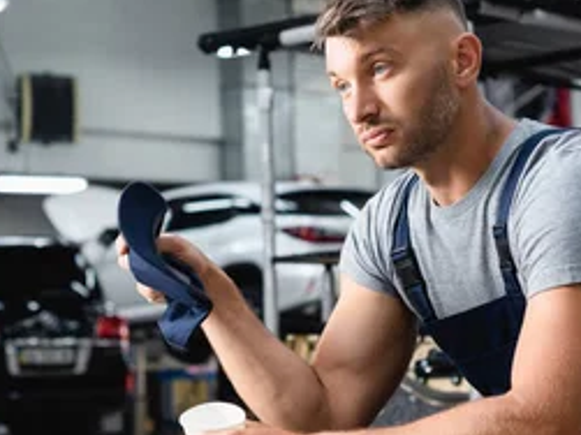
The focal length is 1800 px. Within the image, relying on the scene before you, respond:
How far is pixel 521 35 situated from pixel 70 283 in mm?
6547

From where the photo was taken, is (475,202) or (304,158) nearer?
(475,202)

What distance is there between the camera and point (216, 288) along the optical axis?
2.37 m

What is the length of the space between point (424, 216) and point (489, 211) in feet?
0.43

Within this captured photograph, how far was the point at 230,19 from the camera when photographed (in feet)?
73.1

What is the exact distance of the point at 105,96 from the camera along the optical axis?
21170 millimetres

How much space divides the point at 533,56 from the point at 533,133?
4195 mm

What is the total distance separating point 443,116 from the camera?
2.23 meters

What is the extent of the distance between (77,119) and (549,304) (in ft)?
61.8

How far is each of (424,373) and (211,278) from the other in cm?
364

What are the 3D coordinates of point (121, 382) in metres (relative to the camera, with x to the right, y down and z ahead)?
(-1.14, 1.12, 12.18)

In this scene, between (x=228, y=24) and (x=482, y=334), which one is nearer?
(x=482, y=334)

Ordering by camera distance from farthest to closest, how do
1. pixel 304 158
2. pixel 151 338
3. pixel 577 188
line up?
pixel 304 158 > pixel 151 338 > pixel 577 188

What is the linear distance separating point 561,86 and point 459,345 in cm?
488

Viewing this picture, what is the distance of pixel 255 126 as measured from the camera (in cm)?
2226

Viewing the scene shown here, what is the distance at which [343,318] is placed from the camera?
97.4 inches

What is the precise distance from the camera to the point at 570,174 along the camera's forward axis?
7.01 ft

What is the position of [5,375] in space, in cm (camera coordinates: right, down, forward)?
(-186, 104, 1176)

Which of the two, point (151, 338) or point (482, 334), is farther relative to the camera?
point (151, 338)

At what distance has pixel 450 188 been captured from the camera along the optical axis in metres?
2.30

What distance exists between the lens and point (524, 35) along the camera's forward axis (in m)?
6.08

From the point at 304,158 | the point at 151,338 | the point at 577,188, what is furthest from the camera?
the point at 304,158

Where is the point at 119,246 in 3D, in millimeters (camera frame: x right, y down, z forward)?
(-221, 37, 2322)
